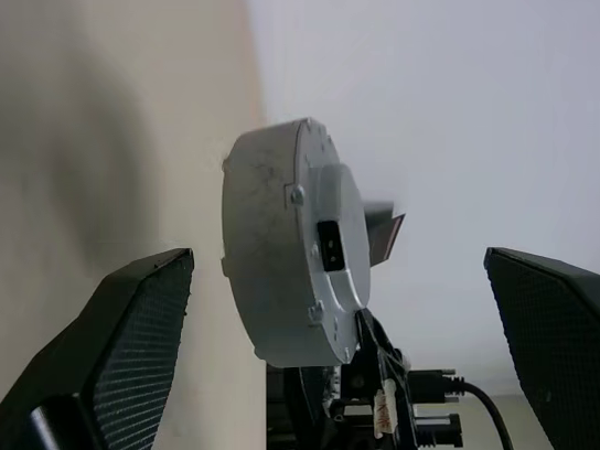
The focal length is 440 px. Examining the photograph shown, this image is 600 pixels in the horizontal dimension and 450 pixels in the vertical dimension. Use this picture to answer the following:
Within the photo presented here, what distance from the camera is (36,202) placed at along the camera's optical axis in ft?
0.520

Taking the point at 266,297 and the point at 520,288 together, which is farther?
the point at 266,297

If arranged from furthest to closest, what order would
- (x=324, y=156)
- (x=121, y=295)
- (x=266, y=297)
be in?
(x=324, y=156) > (x=266, y=297) > (x=121, y=295)

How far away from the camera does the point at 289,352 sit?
0.398 ft

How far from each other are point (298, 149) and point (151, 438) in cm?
7.5

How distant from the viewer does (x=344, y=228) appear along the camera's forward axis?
11.8 cm

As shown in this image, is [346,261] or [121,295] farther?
[346,261]

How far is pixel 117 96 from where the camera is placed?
0.232 metres

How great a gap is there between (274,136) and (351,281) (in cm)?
4.6

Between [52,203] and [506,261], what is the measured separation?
16.0 centimetres

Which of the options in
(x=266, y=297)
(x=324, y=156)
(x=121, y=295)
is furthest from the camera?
(x=324, y=156)

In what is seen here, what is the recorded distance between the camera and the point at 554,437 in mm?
77

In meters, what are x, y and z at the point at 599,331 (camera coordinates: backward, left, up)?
(-0.063, -0.044, -0.016)

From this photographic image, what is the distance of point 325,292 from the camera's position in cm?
11.6

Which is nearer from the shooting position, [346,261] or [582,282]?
[582,282]

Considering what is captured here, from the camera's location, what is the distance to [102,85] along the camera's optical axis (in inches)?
8.56

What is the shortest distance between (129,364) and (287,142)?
0.071 meters

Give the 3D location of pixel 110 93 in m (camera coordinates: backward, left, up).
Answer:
(-0.226, 0.099, 0.069)

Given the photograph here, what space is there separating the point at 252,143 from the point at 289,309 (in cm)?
4.6

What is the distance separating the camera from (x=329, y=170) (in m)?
0.124

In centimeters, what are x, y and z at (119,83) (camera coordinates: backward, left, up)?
(-23.6, 9.8, 7.8)

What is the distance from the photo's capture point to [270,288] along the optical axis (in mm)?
107

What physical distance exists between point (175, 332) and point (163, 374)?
0.039 ft
